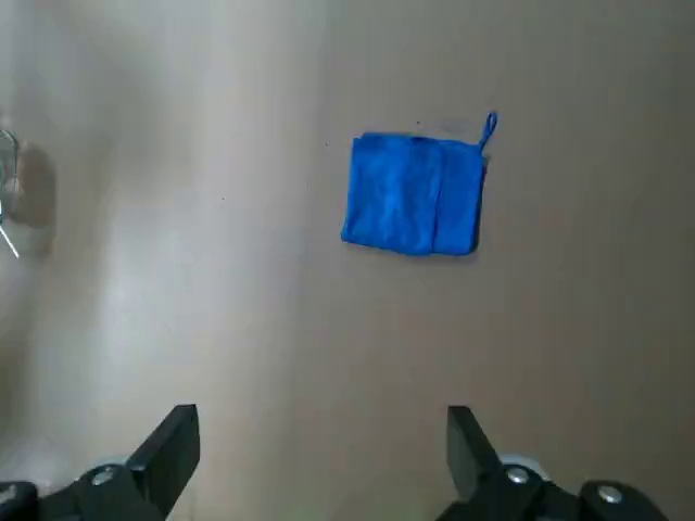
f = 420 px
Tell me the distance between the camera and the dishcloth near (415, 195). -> 0.551 metres.
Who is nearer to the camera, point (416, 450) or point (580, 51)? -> Point (580, 51).
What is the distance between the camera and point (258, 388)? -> 0.606 metres.
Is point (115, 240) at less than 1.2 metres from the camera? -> Yep.
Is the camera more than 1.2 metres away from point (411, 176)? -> Nope.
